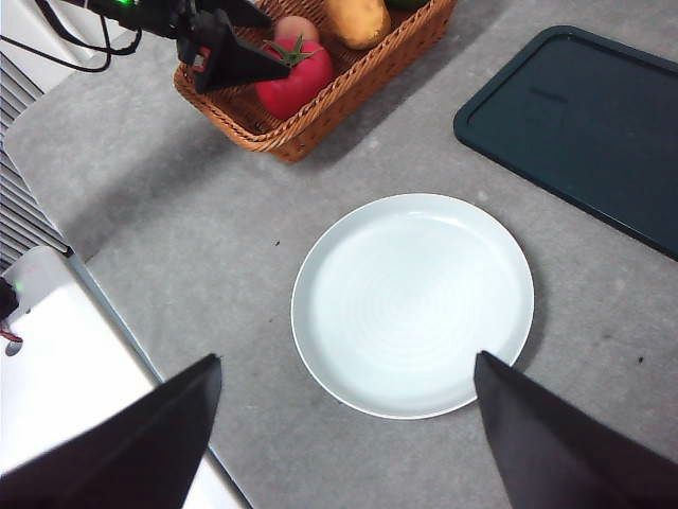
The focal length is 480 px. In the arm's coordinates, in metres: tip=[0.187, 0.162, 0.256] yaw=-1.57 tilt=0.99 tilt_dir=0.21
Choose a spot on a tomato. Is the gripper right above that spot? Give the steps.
Tomato: pixel (302, 76)
Where the gripper would land: (455, 492)
Offset right in the image ≈ -0.096 m
Offset up in the image ≈ 0.360 m
Image right, in the arm's axes = (cos(yaw), sin(yaw)) = (cos(-1.57), sin(-1.57)) = (0.001, -1.000)
Image up, in the arm's axes = (-sin(yaw), cos(yaw)) = (1.000, 0.001)
Move = offset right · image right + offset up · image up = -0.096 · (0.001, -1.000) + 0.360 · (1.000, 0.001) = (0.360, 0.096) m
Target = tip + move = (0.187, 0.162) + (0.360, 0.096) = (0.547, 0.258) m
Distance to move = √(0.360² + 0.096²) = 0.373 m
Lined up (within 0.02 m)? 0.373 ≥ 0.02, so no
